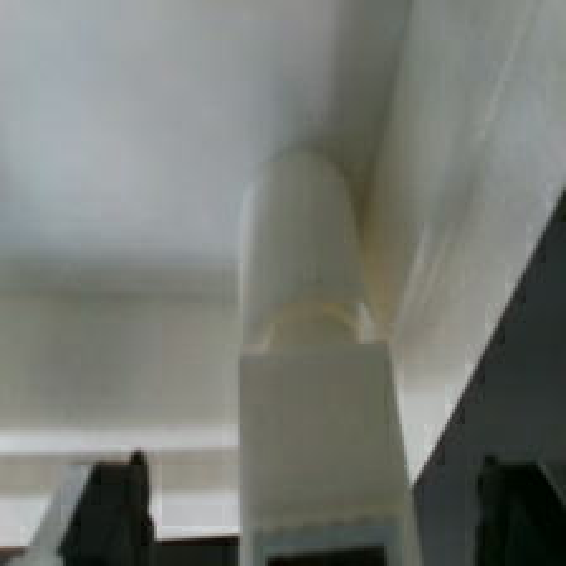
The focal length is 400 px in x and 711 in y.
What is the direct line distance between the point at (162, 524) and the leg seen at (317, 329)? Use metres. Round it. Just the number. 0.07
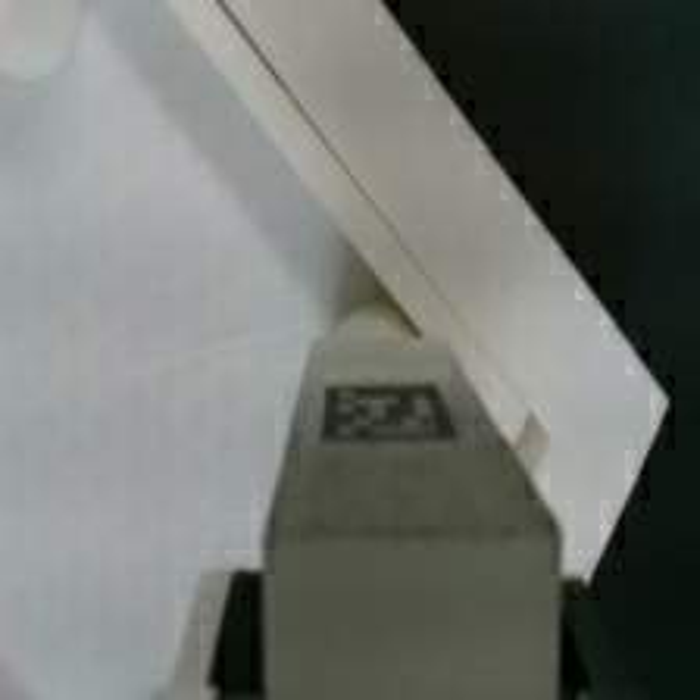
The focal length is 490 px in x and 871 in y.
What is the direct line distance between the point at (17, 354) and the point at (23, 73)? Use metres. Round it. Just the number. 0.04
